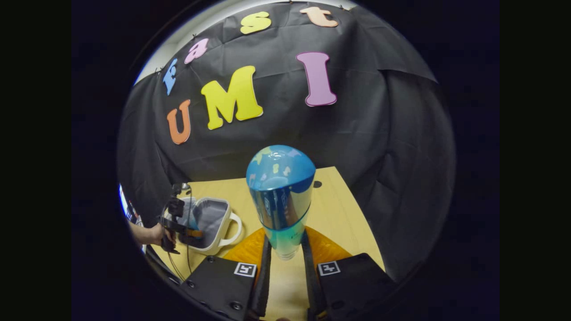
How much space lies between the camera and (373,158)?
31.82 inches

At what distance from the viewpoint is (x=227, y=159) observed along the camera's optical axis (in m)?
0.853

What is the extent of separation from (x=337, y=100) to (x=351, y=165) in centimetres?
44.5

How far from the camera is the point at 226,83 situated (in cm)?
59.0

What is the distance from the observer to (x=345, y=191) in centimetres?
62.8

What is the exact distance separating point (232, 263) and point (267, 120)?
74.1 centimetres

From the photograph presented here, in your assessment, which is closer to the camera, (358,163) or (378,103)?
(378,103)

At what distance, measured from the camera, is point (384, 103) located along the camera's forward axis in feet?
1.981

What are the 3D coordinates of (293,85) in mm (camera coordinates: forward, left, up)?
(592, -49, 489)

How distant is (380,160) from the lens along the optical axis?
81.5 cm

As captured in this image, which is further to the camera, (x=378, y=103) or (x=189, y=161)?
(x=189, y=161)

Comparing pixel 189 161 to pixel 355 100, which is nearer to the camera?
pixel 355 100

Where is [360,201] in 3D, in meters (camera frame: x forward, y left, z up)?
(1.029, -0.613, -0.244)

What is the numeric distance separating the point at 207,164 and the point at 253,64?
0.741 metres

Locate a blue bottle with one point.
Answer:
(281, 195)

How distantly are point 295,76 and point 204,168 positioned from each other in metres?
0.841

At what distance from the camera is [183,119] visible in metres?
0.696

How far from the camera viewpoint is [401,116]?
55.9 cm
